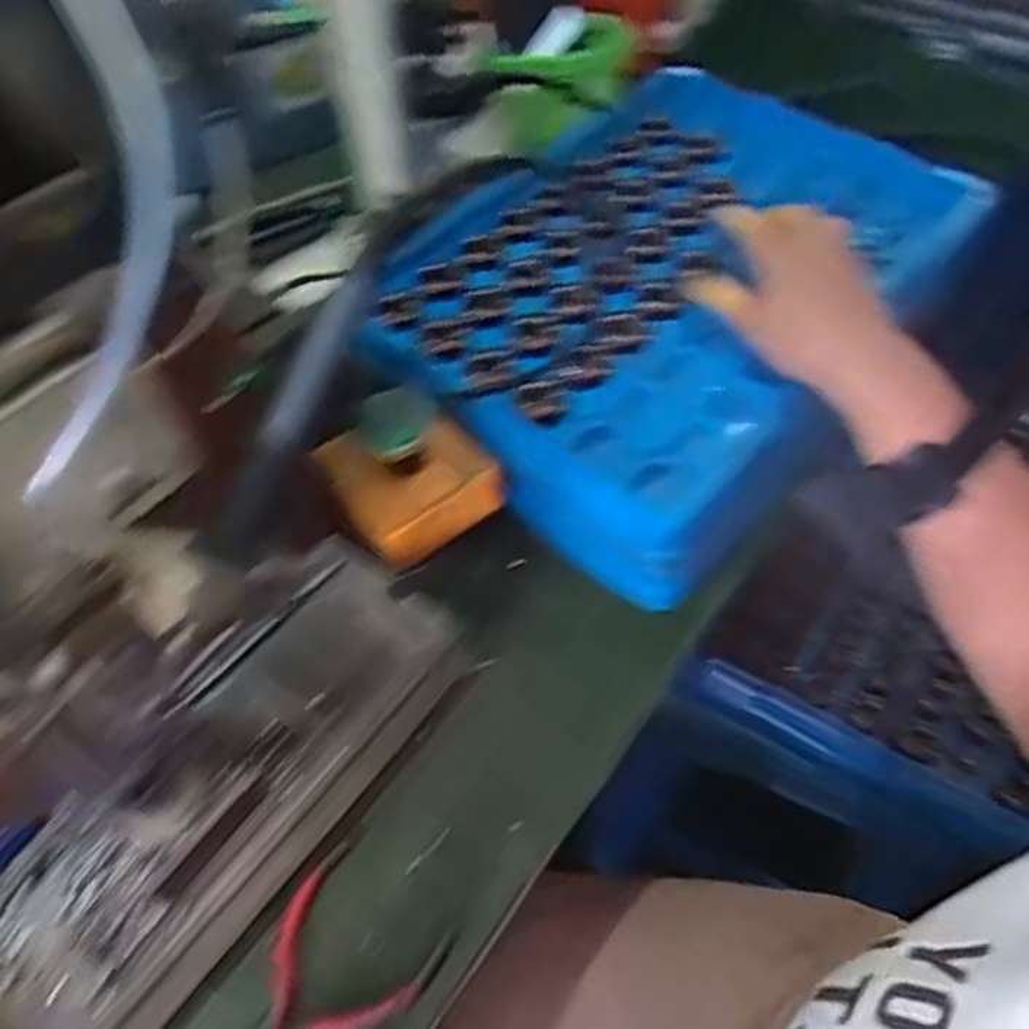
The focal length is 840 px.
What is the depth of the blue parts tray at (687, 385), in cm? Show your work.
Opposite edges: (905, 151), (558, 553)
True span ≈ 35.3 cm
Span in pixels = √((905 - 558)² + (553 - 151)²) = 531 px
Depth = focal length · true span / span in pixels = 840 · 35.3 / 531 = 55.8 cm
